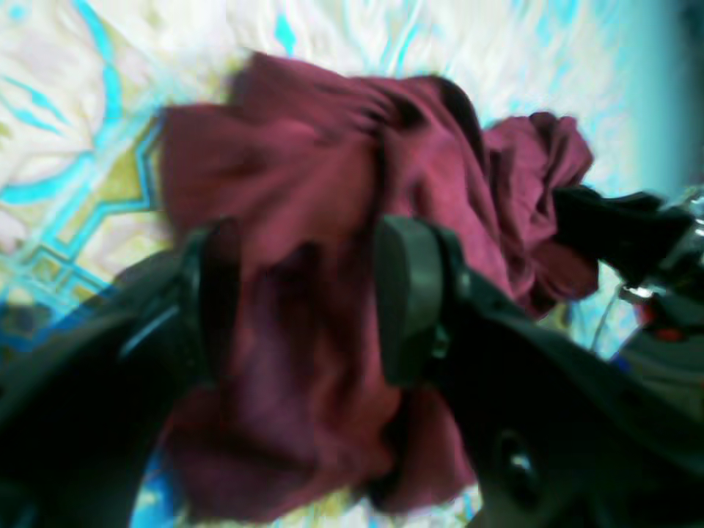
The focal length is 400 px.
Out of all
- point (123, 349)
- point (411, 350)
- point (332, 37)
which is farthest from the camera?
point (332, 37)

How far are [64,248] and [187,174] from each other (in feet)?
0.16

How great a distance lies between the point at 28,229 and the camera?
0.12 meters

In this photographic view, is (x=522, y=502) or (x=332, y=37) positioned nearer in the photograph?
(x=522, y=502)

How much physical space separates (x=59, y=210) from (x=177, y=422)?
88mm

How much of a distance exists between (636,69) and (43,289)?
816 mm

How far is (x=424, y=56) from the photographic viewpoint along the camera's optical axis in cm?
28.2

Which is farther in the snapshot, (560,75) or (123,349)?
(560,75)

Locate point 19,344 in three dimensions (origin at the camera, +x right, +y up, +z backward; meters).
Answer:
(-0.106, -0.026, -0.118)

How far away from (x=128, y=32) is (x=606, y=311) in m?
0.58

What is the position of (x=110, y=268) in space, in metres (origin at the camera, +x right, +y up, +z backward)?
(-0.087, -0.002, -0.136)

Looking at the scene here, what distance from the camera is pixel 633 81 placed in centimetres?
64.2

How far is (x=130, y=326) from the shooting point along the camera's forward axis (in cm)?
7.2

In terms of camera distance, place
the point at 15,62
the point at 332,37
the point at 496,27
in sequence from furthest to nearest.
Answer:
1. the point at 496,27
2. the point at 332,37
3. the point at 15,62

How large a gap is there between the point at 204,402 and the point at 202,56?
0.14 meters

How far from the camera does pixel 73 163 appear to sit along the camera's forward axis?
0.13m

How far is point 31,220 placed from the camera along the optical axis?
121 millimetres

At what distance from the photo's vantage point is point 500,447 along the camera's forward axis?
0.251 feet

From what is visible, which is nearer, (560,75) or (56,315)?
(56,315)

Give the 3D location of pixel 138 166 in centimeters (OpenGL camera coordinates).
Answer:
(-8.1, 3.7, -14.5)

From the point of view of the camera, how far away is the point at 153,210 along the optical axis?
146 millimetres

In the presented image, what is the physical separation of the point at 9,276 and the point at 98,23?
0.10m

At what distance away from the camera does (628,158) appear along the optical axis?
60.6 cm
